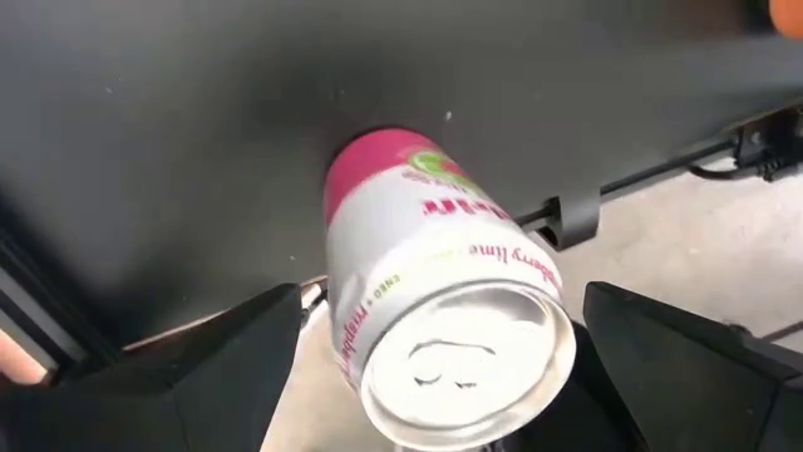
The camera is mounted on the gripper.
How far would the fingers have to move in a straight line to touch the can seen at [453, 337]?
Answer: 0.5 in
